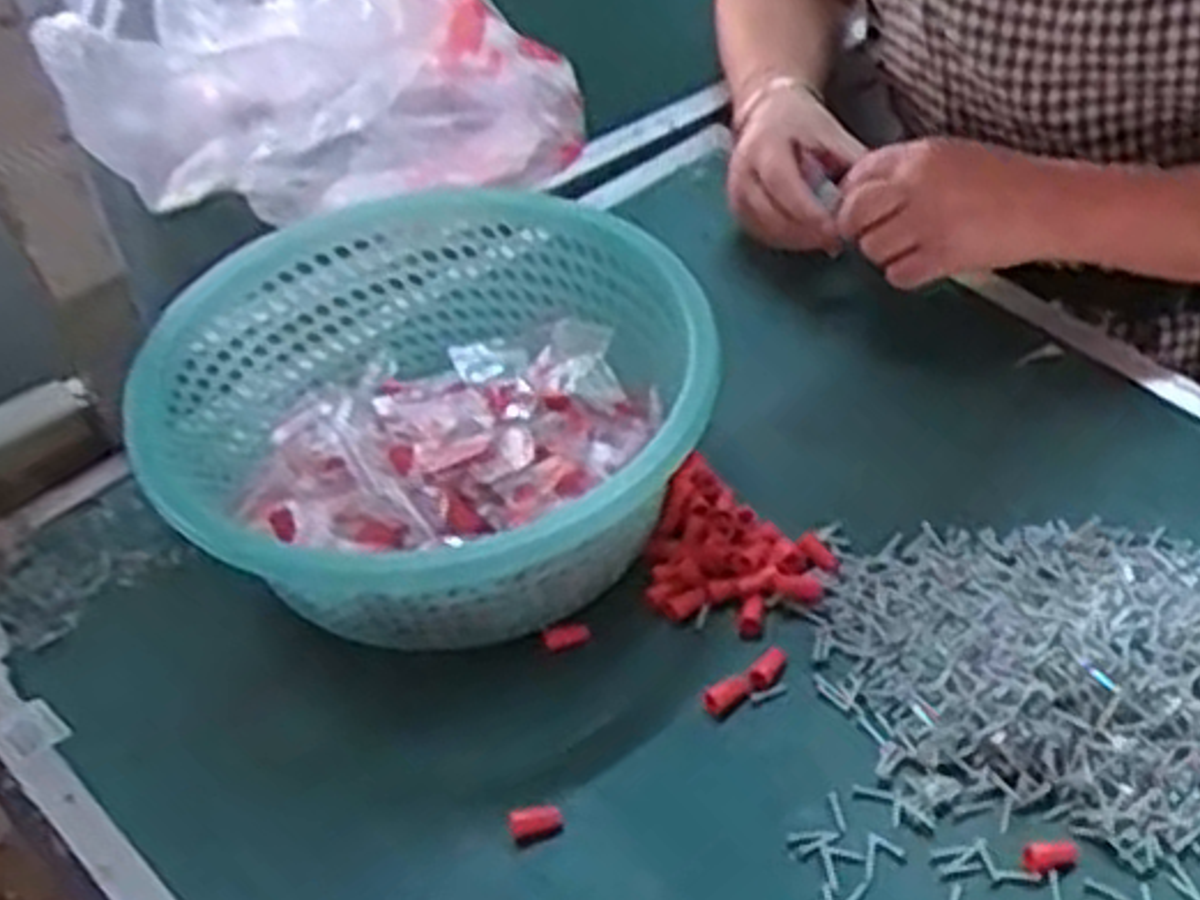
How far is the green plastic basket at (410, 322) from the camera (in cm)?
74.4
